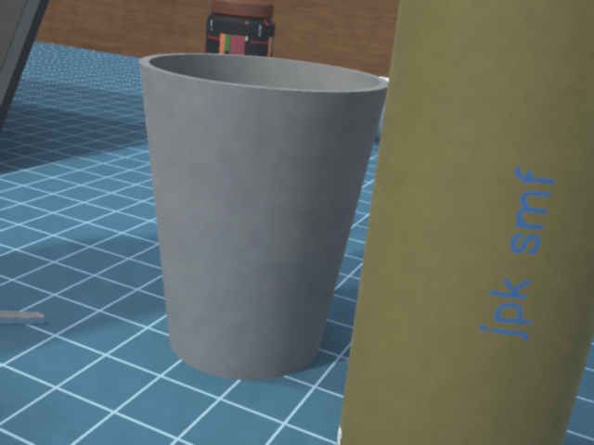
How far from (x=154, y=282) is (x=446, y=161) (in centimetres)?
19.0

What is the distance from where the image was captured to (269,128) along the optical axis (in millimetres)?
180

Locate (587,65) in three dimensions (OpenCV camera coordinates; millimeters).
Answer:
(48, -26, 107)

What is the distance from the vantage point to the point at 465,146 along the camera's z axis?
0.117 meters

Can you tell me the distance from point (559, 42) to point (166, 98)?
11.4 centimetres

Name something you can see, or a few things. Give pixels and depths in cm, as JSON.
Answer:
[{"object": "cup", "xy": [254, 201], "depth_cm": 19.0}]

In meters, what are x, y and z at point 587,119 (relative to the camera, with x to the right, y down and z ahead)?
(0.050, -0.018, 0.111)

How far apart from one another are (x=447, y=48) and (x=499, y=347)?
0.057 meters

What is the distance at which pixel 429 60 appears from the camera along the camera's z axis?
119 mm

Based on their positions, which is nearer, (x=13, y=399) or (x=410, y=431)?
(x=410, y=431)

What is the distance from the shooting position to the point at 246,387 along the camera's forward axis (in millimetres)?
216

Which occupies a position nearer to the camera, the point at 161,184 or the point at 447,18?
the point at 447,18

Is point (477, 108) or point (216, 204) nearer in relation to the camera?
point (477, 108)

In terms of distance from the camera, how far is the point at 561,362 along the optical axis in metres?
0.130

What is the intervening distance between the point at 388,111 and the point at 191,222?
0.282 feet

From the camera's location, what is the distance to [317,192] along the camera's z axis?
0.194 m

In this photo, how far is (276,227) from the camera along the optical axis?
0.195m

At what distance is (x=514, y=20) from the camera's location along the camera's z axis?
0.107m
